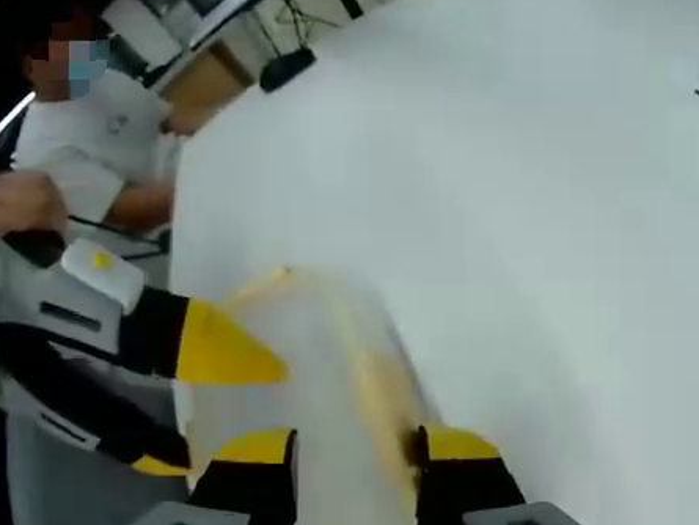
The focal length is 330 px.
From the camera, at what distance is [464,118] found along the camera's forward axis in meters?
0.25

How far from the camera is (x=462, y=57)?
296 mm

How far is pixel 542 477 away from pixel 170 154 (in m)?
0.90

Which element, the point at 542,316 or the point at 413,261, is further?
the point at 413,261

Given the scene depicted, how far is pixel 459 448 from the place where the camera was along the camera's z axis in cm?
8.0

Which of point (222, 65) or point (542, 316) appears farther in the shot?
point (222, 65)

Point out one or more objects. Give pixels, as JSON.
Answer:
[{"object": "yellow latch", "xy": [371, 381]}]

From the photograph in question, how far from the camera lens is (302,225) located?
0.28m

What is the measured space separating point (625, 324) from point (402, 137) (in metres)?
0.23

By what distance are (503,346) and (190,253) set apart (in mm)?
329

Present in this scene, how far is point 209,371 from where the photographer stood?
0.10 meters

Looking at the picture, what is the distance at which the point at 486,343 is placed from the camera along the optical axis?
171 millimetres

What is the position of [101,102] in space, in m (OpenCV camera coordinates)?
(-0.630, -0.412, 0.600)

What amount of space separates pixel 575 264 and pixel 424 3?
0.48 meters

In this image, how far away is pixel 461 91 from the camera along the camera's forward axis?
0.890 ft

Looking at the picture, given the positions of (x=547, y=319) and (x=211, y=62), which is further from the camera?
(x=211, y=62)

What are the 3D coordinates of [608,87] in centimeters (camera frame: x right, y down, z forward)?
(23.0, -15.9, 19.8)

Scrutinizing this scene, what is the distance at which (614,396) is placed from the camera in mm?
122
